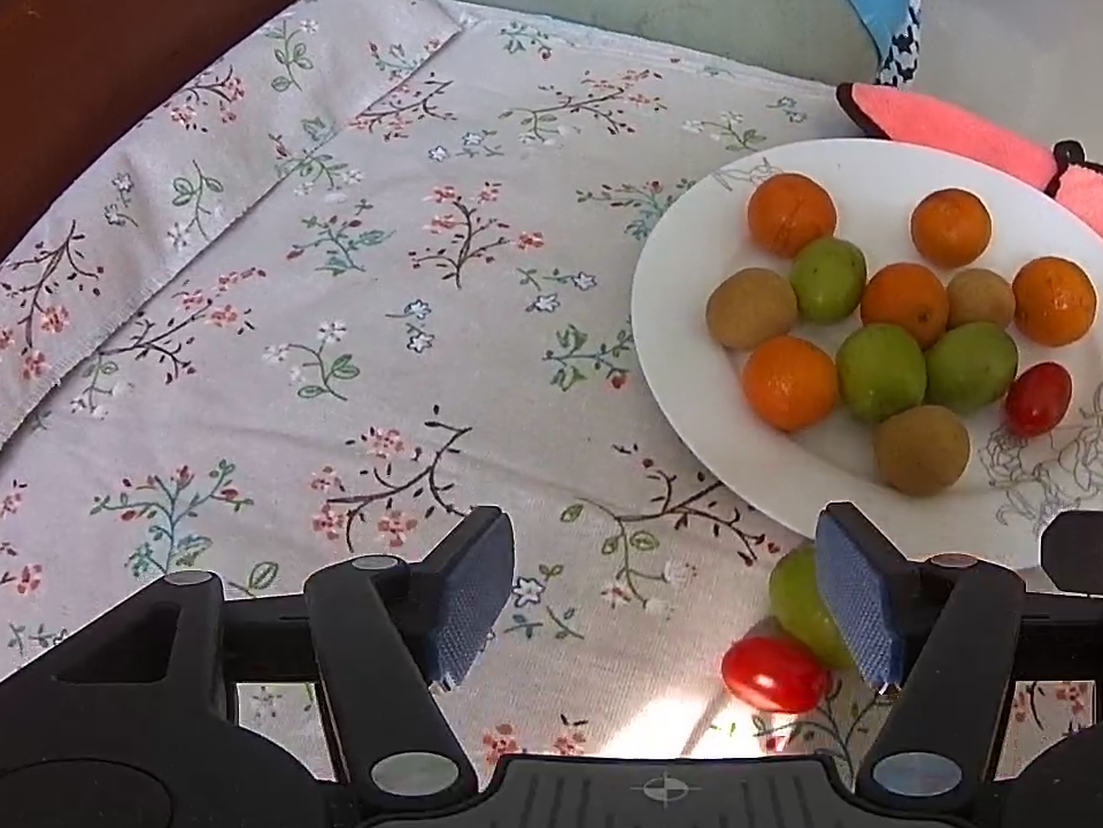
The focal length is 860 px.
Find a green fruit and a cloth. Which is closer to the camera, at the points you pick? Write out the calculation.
Green fruit: at (881, 366), depth ≈ 26.3 cm
Cloth: at (332, 308), depth ≈ 29.5 cm
Depths: 26.3 < 29.5
Closer to the camera: green fruit
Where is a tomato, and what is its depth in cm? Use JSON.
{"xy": [766, 672], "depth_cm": 20.6}
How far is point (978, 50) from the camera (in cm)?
122.8
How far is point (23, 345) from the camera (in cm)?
23.8
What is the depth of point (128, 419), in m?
0.253
